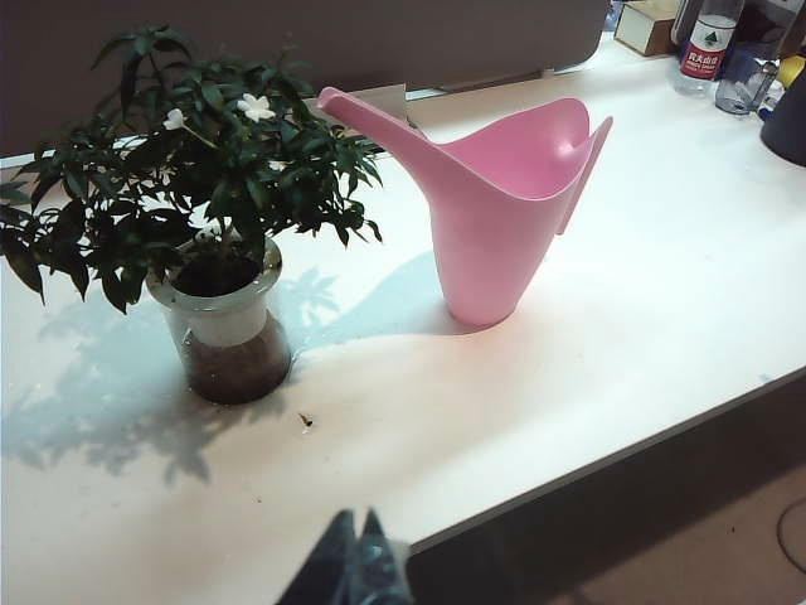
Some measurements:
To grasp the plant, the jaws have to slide left.
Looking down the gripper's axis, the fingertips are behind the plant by 11.8 inches.
